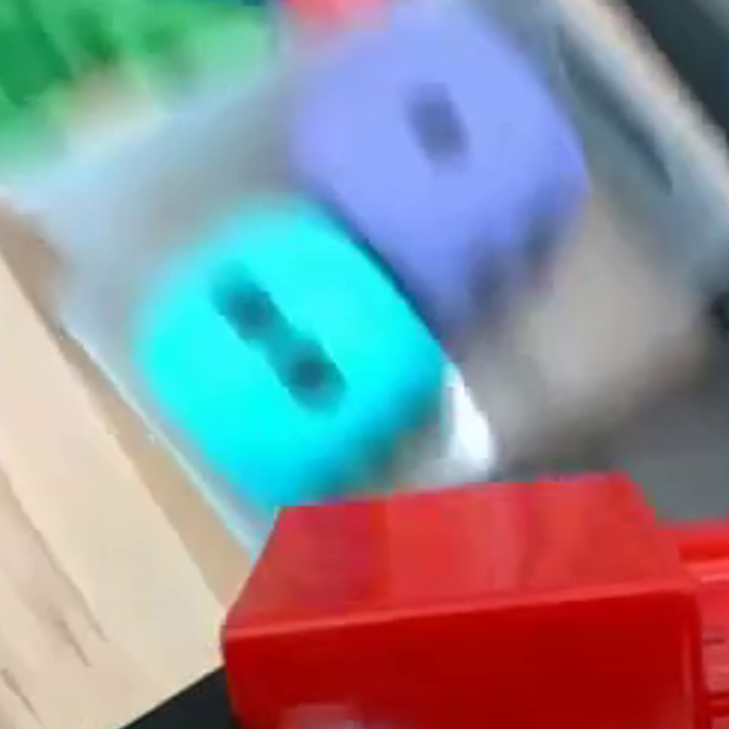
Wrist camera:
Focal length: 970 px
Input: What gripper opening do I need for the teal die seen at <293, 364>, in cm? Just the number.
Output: 8.0
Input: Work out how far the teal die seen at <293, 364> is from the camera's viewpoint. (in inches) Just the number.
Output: 11.7
